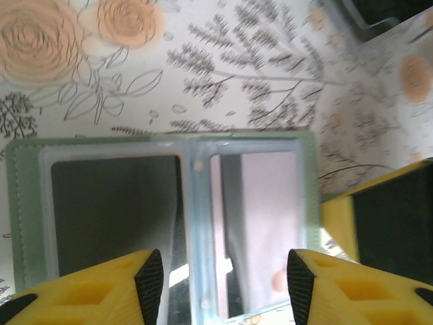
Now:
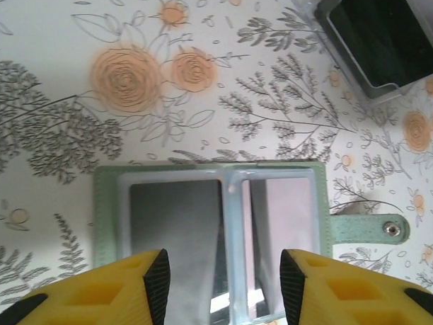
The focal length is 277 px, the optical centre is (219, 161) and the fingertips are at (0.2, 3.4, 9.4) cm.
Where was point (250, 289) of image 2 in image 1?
[220, 286]
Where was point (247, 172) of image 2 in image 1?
[217, 145]
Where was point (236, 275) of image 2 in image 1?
[203, 270]
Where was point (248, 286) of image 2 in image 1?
[218, 283]
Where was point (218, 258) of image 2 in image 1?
[175, 249]
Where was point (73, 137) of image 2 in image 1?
out of view
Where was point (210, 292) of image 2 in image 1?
[167, 290]
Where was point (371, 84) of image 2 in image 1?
[363, 23]
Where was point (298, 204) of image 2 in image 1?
[281, 182]
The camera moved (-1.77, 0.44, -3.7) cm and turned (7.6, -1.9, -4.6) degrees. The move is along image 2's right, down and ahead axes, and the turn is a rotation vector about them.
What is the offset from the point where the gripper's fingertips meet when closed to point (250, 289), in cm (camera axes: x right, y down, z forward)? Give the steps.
Same point in image 1: (220, 286)
Lens distortion: small
Corrected for the turn = (220, 286) rotated by (-7.6, 1.9, 4.6) degrees = (217, 333)
Shift in y = 333 - 289 = 44 px
Pixels from centre = 333 - 161 = 172 px
Depth = (focal length · move down - pixels from centre · move ahead) / shift = (277 · 0.44 - 172 · (-3.7)) / 44 = (121.88 - (-636.4)) / 44 = 758.28 / 44 = 17.2 cm
Right of the camera ≈ 1.9 cm
Down from the camera ≈ 8.1 cm
From the fingertips = (right, down, depth) - fingertips = (1.9, 8.1, 17.2) - (0.2, 3.4, 9.4) = (1.7, 4.7, 7.8) cm
Between the fingers? no
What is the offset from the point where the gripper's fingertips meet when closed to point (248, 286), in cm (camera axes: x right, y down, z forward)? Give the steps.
Same point in image 1: (218, 283)
Lens distortion: small
Corrected for the turn = (218, 283) rotated by (-7.6, 1.9, 4.6) degrees = (215, 330)
Shift in y = 330 - 286 = 44 px
Pixels from centre = 330 - 161 = 169 px
Depth = (focal length · move down - pixels from centre · move ahead) / shift = (277 · 0.44 - 169 · (-3.7)) / 44 = (121.88 - (-625.3)) / 44 = 747.18 / 44 = 17.0 cm
Right of the camera = (x - centre x) · depth / focal length = (248 - 219) · 17.0 / 277 = 1.8 cm
Down from the camera = (y - centre y) · depth / focal length = (286 - 161) · 17.0 / 277 = 7.7 cm
From the fingertips = (right, down, depth) - fingertips = (1.8, 7.7, 17.0) - (0.2, 3.4, 9.4) = (1.6, 4.3, 7.6) cm
Between the fingers? no
